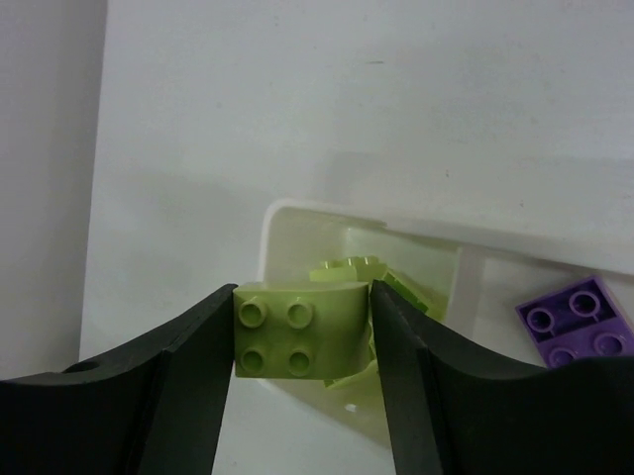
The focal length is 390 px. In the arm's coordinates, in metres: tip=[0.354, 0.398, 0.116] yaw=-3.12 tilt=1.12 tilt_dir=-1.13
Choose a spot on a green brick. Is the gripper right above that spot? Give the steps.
Green brick: at (300, 331)
Where the gripper would land: (305, 290)
Error right in the picture ≈ 0.012 m
Error up in the picture ≈ -0.013 m
Picture right, in the arm's axes = (cos(yaw), sin(yaw)) = (cos(-3.12), sin(-3.12)) = (-1.000, -0.022)
Picture up, in the arm's axes = (-sin(yaw), cos(yaw)) = (0.022, -1.000)
Move = error right × picture right + error up × picture up = 0.012 × (-1.000, -0.022) + (-0.013) × (0.022, -1.000) = (-0.012, 0.013) m
Target = tip + move = (0.354, 0.398) + (-0.012, 0.013) = (0.342, 0.411) m
Distance to move = √((-0.012)² + 0.013²) = 0.018 m
Lined up (within 0.02 m)? 0.018 < 0.02, so yes
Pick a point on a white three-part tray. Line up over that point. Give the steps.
White three-part tray: at (489, 271)
Where the gripper would land: (305, 290)
Error right in the picture ≈ 0.044 m
Error up in the picture ≈ 0.006 m
Picture right, in the arm's axes = (cos(yaw), sin(yaw)) = (cos(-3.12), sin(-3.12)) = (-1.000, -0.022)
Picture up, in the arm's axes = (-sin(yaw), cos(yaw)) = (0.022, -1.000)
Move = error right × picture right + error up × picture up = 0.044 × (-1.000, -0.022) + 0.006 × (0.022, -1.000) = (-0.044, -0.007) m
Target = tip + move = (0.354, 0.398) + (-0.044, -0.007) = (0.310, 0.391) m
Distance to move = √((-0.044)² + (-0.007)²) = 0.045 m
Lined up already (within 0.02 m)? 0.045 ≥ 0.02, so no
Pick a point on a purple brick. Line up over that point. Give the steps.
Purple brick: at (576, 322)
Where the gripper would land: (305, 290)
Error right in the picture ≈ 0.080 m
Error up in the picture ≈ -0.014 m
Picture right, in the arm's axes = (cos(yaw), sin(yaw)) = (cos(-3.12), sin(-3.12)) = (-1.000, -0.022)
Picture up, in the arm's axes = (-sin(yaw), cos(yaw)) = (0.022, -1.000)
Move = error right × picture right + error up × picture up = 0.080 × (-1.000, -0.022) + (-0.014) × (0.022, -1.000) = (-0.080, 0.012) m
Target = tip + move = (0.354, 0.398) + (-0.080, 0.012) = (0.274, 0.410) m
Distance to move = √((-0.080)² + 0.012²) = 0.081 m
Lined up already (within 0.02 m)? 0.081 ≥ 0.02, so no
